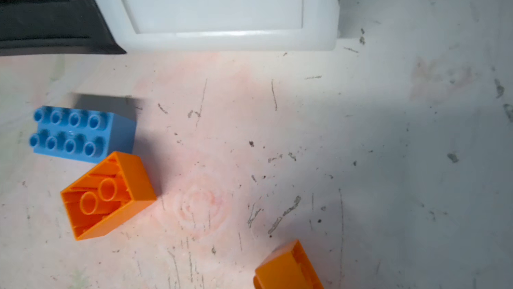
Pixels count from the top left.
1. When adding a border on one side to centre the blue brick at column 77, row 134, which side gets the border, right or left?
left
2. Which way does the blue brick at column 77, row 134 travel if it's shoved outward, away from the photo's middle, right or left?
left
